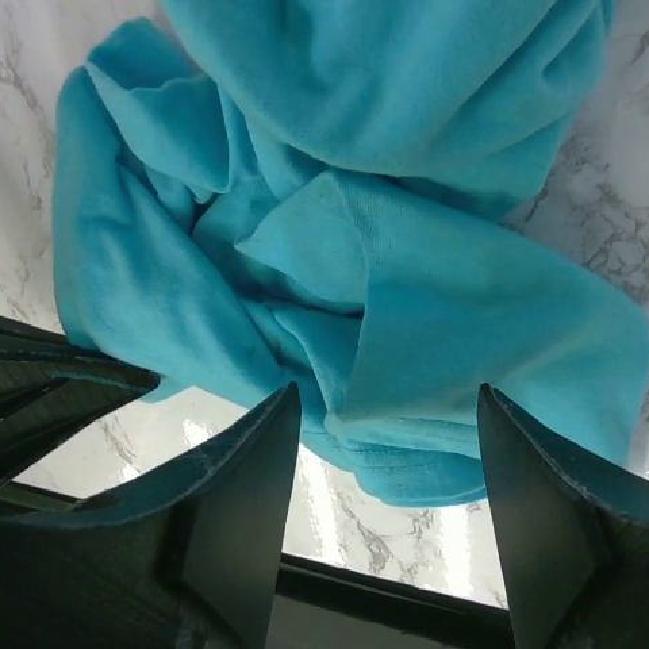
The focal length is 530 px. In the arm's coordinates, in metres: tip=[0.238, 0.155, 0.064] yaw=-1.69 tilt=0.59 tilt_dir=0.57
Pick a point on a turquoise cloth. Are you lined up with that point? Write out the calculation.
Turquoise cloth: at (277, 215)
Going straight down, the gripper lands at: (399, 384)
Gap right in the picture: about -0.039 m
Gap up in the picture: about 0.047 m
Picture right, in the arm's axes = (cos(yaw), sin(yaw)) = (cos(-1.69), sin(-1.69)) = (-0.119, -0.993)
Picture up, in the arm's axes = (-sin(yaw), cos(yaw)) = (0.993, -0.119)
Move = gap right * picture right + gap up * picture up = -0.039 * (-0.119, -0.993) + 0.047 * (0.993, -0.119) = (0.051, 0.033) m
Goal = tip + move = (0.238, 0.155) + (0.051, 0.033) = (0.289, 0.188) m
Length of the move = sqrt(0.051^2 + 0.033^2) = 0.061 m
Lined up (within 0.02 m)? 0.061 >= 0.02, so no
